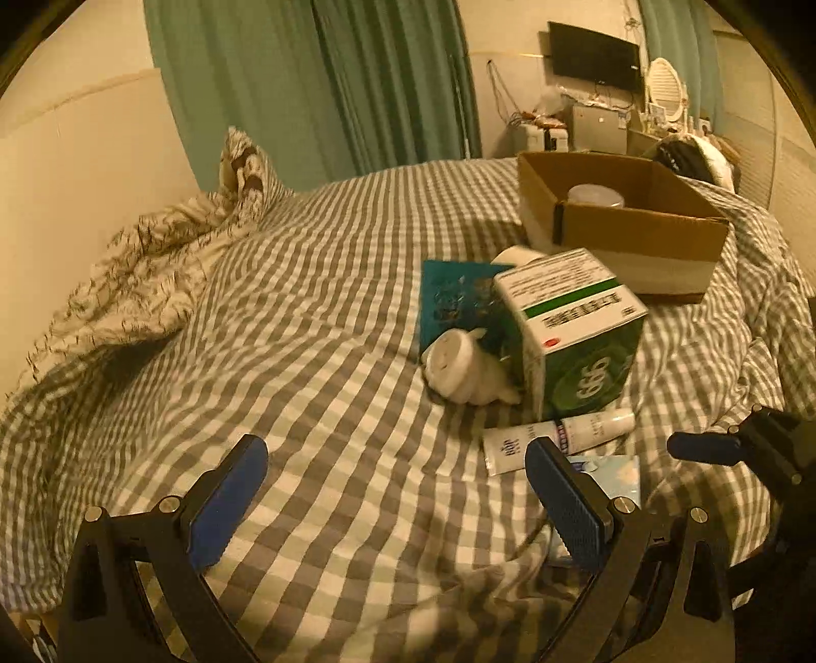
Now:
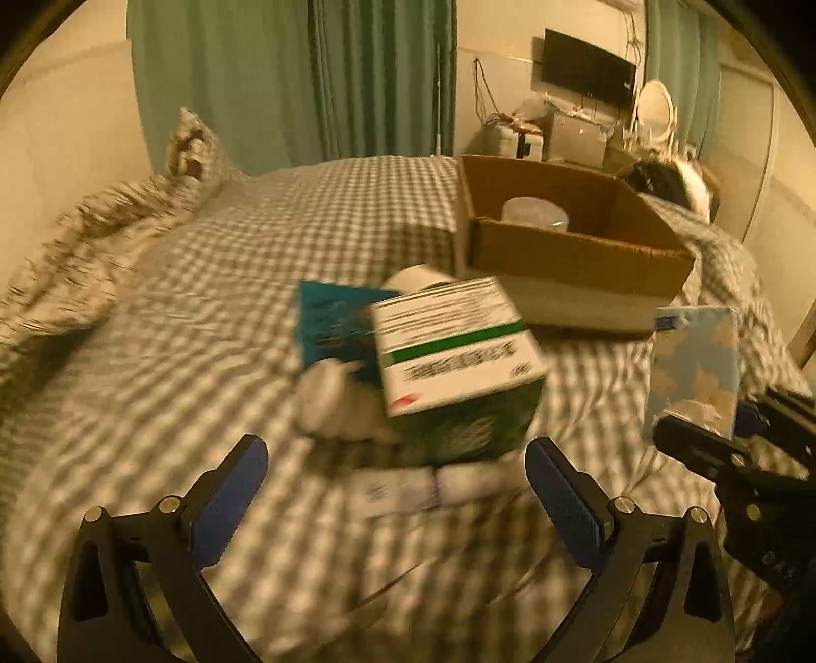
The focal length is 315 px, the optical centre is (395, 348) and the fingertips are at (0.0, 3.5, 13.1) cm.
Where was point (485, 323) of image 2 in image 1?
[591, 281]
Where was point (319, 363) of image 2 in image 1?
[447, 334]
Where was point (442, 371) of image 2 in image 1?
[572, 318]
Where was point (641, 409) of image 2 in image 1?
[707, 358]
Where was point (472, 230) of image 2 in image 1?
[555, 213]
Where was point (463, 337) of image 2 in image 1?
[578, 293]
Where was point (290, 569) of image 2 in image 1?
[448, 526]
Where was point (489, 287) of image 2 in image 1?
[584, 255]
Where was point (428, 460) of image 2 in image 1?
[549, 415]
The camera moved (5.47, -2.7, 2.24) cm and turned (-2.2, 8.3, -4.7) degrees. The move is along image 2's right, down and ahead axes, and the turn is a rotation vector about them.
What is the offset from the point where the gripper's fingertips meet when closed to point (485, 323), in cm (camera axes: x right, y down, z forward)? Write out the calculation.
Match in image 1: (591, 281)
Lens distortion: too large to triangulate
Estimated depth ≈ 16.1 cm
Right of the camera ≈ 4.8 cm
Down from the camera ≈ -1.3 cm
Offset = (right, down, depth) − fingertips = (4.8, -1.3, 16.1) − (0.0, 3.5, 13.1) = (4.8, -4.8, 3.0) cm
Would the fingertips close on that exact spot? no
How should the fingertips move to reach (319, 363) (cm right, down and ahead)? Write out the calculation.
Match in image 1: (447, 334)
Lens distortion: small
Corrected for the turn = (447, 334) rotated by (2.2, -8.3, 4.7) degrees = (402, 325)
Disparity in x = 402 − 319 = 83 px
Pixels from centre = 402 − 395 = 7 px
Depth = (focal length × move right − pixels from centre × move ahead) ÷ disparity = (315 × 5.47 − 7 × 2.24) ÷ 83 = (1723.05 − 15.68) ÷ 83 = 1707.37 ÷ 83 = 20.6 cm
Right of the camera ≈ -5.1 cm
Down from the camera ≈ 1.0 cm
Offset = (right, down, depth) − fingertips = (-5.1, 1.0, 20.6) − (0.0, 3.5, 13.1) = (-5.1, -2.5, 7.5) cm
Would the fingertips close on that exact spot? no
